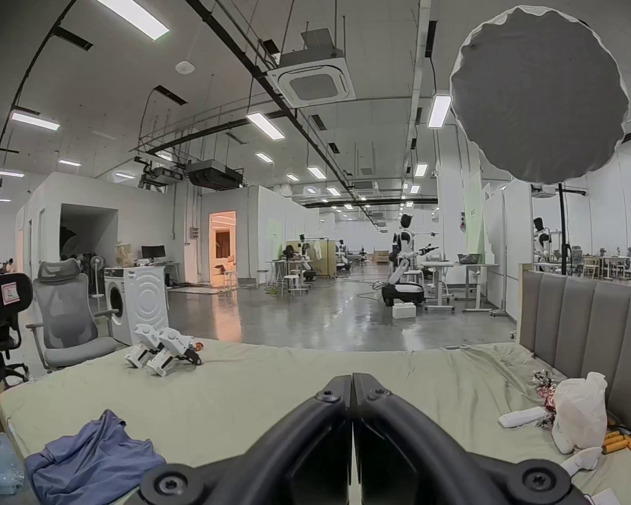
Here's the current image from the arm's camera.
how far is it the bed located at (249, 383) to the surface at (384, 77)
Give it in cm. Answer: My estimate is 656.7 centimetres.
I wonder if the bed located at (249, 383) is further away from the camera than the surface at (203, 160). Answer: no
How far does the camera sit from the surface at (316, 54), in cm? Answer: The surface at (316, 54) sits about 273.0 centimetres away.
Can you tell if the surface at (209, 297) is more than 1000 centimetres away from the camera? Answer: no
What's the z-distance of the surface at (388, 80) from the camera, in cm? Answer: That's 521.6 centimetres.
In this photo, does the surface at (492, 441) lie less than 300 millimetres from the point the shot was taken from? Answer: no
